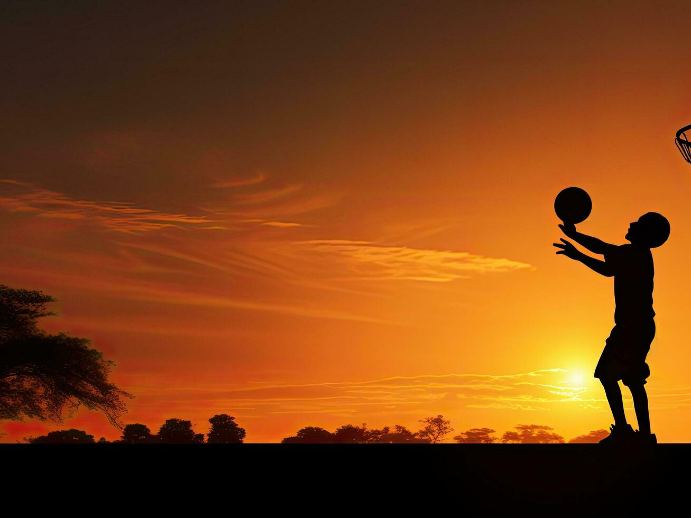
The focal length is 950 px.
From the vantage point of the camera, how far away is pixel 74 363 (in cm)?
3855

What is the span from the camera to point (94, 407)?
126 ft

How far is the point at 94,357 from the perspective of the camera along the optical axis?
39.2 metres

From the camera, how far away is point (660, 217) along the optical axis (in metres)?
6.76

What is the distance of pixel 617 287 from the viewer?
6581 mm

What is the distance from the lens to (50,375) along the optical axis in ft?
126

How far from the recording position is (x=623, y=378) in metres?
6.38

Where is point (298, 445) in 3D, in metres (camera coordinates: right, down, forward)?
(-0.30, 1.20, 6.15)

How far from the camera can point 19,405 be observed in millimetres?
38758

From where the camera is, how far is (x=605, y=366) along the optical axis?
643 cm
